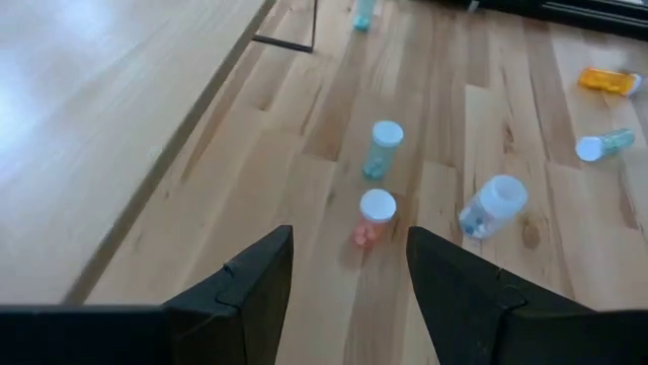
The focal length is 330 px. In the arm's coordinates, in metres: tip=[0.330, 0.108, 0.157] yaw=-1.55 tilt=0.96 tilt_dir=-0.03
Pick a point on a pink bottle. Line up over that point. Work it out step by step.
Pink bottle: pixel (377, 202)
Spot straight below the gripper: (325, 338)
Gap right in the image ≈ 0.035 m
Gap up in the image ≈ 0.085 m
Image right, in the arm's axes = (cos(yaw), sin(yaw)) = (cos(-1.55), sin(-1.55)) = (0.021, -1.000)
Image up, in the arm's axes = (-sin(yaw), cos(yaw)) = (1.000, 0.021)
Move = gap right × image right + gap up × image up = 0.035 × (0.021, -1.000) + 0.085 × (1.000, 0.021) = (0.086, -0.033) m
Goal = tip + move = (0.330, 0.108) + (0.086, -0.033) = (0.416, 0.075) m
Length of the move = √(0.086² + (-0.033)²) = 0.092 m
Lined up to begin with (within 0.02 m)? 0.092 ≥ 0.02, so no
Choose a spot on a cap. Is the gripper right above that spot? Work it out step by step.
Cap: pixel (590, 143)
Spot straight below the gripper: (325, 338)
Gap right in the image ≈ 0.291 m
Gap up in the image ≈ 0.197 m
Image right, in the arm's axes = (cos(yaw), sin(yaw)) = (cos(-1.55), sin(-1.55)) = (0.021, -1.000)
Image up, in the arm's axes = (-sin(yaw), cos(yaw)) = (1.000, 0.021)
Move = gap right × image right + gap up × image up = 0.291 × (0.021, -1.000) + 0.197 × (1.000, 0.021) = (0.203, -0.287) m
Goal = tip + move = (0.330, 0.108) + (0.203, -0.287) = (0.533, -0.179) m
Length of the move = √(0.203² + (-0.287)²) = 0.352 m
Lined up (within 0.02 m)? 0.352 ≥ 0.02, so no
